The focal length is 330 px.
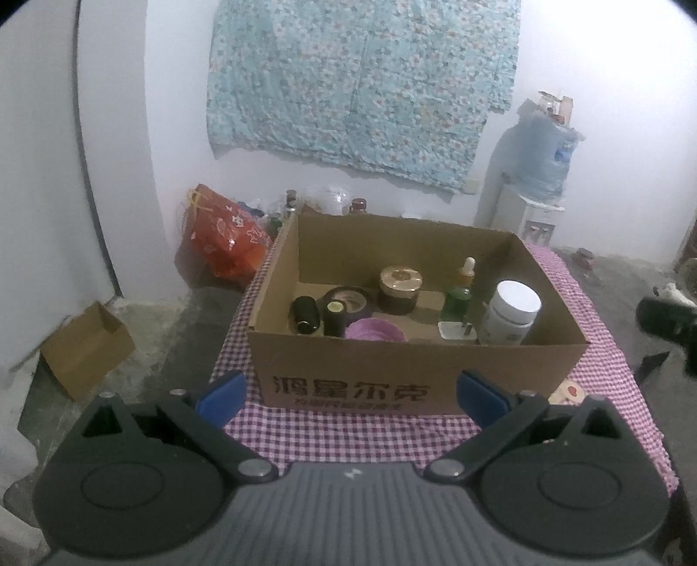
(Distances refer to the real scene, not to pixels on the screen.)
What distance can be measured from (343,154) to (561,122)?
102.8cm

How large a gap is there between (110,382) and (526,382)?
105.7cm

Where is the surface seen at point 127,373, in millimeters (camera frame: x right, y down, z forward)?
(-708, 255, 792)

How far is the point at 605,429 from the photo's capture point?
6.7 centimetres

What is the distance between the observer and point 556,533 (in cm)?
3.4

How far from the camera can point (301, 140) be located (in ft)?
4.221

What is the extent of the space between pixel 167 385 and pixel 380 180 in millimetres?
1208

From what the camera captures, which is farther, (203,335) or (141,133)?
(203,335)

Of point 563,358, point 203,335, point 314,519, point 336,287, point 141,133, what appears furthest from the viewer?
point 203,335

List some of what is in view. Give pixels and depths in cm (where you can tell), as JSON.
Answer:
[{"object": "red bag", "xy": [227, 237], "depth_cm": 98.0}, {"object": "tape roll", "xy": [348, 300]}, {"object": "water dispenser", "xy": [536, 183]}, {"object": "purple lid", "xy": [374, 330], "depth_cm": 39.5}, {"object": "wall", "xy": [557, 54], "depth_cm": 101.4}, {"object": "gold-lidded dark jar", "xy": [400, 283], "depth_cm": 42.4}]

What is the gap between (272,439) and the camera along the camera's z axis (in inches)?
10.97

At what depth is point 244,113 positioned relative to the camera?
1.178 meters

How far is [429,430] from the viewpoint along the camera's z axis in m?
0.299

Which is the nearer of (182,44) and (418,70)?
(182,44)

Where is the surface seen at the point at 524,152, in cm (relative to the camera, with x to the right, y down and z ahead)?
(79.2, -65.5, 127.2)

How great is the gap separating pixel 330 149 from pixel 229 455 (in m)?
1.427

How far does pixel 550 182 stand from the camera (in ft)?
4.057

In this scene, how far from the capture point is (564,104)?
1.078 m
